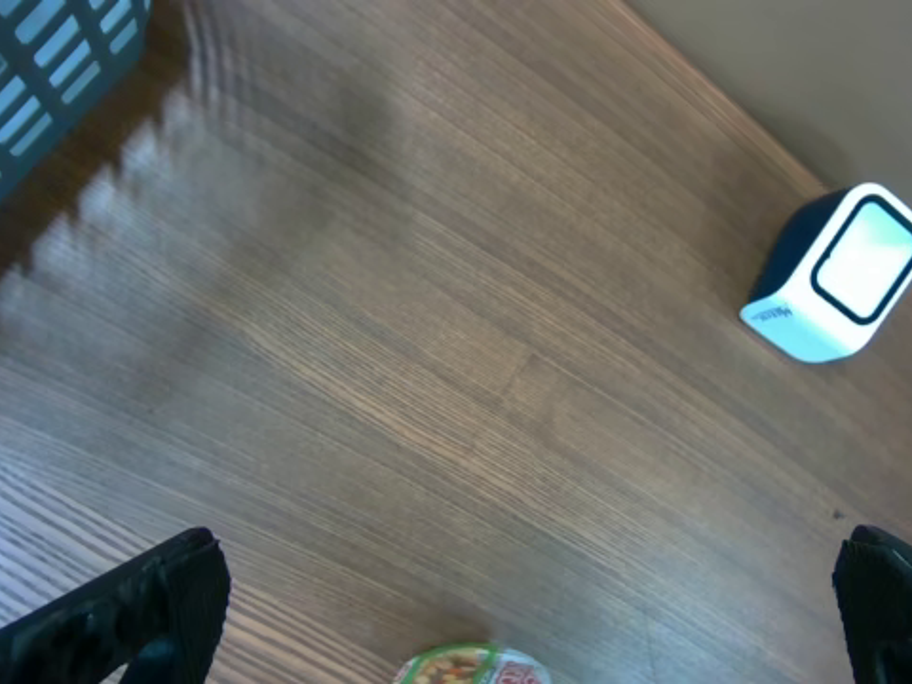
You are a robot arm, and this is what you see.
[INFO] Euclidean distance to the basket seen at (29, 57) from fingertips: 12.6 inches.
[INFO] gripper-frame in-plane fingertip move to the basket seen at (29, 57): Left 8.7 inches; up 2.6 inches.
